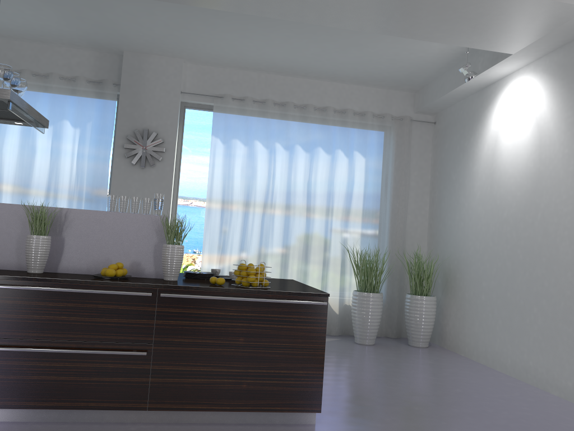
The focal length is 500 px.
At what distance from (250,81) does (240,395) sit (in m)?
4.72

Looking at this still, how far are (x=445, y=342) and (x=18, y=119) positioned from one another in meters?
5.39

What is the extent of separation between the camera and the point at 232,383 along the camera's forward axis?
3109mm

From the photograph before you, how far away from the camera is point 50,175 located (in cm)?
618

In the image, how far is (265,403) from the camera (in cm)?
314

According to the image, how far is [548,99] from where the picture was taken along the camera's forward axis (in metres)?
4.81

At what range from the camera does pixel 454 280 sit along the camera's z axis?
6.27 m

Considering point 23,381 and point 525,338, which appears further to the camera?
point 525,338

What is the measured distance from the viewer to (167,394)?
3.04m

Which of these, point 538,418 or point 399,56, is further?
point 399,56

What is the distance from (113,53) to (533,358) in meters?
6.02

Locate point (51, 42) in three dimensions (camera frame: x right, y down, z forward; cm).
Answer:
(-297, -217, 627)

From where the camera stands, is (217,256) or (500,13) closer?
(500,13)

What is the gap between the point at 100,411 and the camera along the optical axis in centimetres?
302

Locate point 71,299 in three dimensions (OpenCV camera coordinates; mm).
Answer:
(-1287, 501, 2969)

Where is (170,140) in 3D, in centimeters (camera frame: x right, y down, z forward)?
(-150, -97, 641)

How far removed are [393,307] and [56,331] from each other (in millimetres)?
4889

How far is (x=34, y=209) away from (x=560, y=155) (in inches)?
173

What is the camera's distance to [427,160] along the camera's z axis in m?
7.19

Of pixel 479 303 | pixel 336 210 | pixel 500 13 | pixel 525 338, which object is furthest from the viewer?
pixel 336 210

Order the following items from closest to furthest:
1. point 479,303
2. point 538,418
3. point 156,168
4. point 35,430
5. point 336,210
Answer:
point 35,430, point 538,418, point 479,303, point 156,168, point 336,210

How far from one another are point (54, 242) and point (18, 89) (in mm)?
1383

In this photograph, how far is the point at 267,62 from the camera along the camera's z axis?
6401 mm
